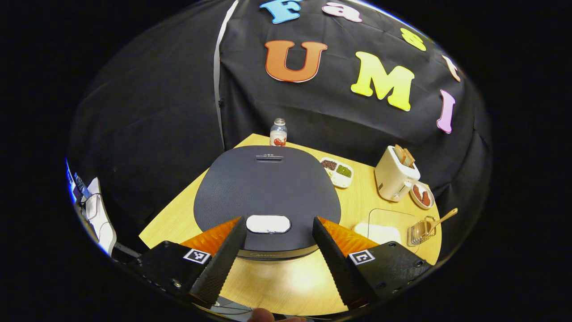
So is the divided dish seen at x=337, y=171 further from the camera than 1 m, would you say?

No

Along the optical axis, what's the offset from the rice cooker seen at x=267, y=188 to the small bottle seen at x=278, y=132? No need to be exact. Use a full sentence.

The depth of the small bottle seen at x=278, y=132 exceeds that of the rice cooker seen at x=267, y=188 by 0.26 m.

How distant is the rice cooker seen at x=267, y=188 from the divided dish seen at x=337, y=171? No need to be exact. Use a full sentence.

Taking depth into account, the divided dish seen at x=337, y=171 and the rice cooker seen at x=267, y=188 are 0.40 m apart.

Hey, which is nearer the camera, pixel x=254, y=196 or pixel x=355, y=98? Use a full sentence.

Of pixel x=254, y=196 and pixel x=355, y=98, the camera is closer to pixel x=254, y=196.

